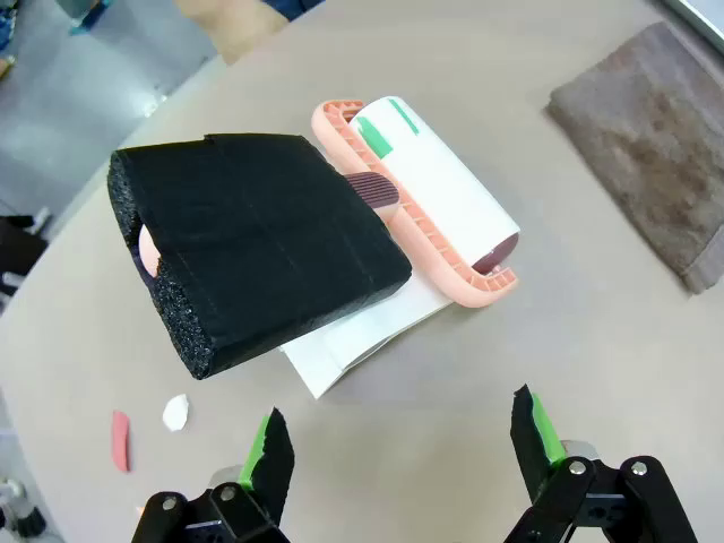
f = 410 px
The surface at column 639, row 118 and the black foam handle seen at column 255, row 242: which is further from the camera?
the surface at column 639, row 118

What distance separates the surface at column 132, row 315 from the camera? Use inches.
approx. 10.6 inches

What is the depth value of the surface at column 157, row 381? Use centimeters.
approx. 26.0 centimeters

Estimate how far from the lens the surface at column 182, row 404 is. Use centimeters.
approx. 25.4 centimeters

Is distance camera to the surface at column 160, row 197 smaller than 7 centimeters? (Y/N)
N

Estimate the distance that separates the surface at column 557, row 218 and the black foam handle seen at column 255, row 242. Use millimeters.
approx. 190 millimeters

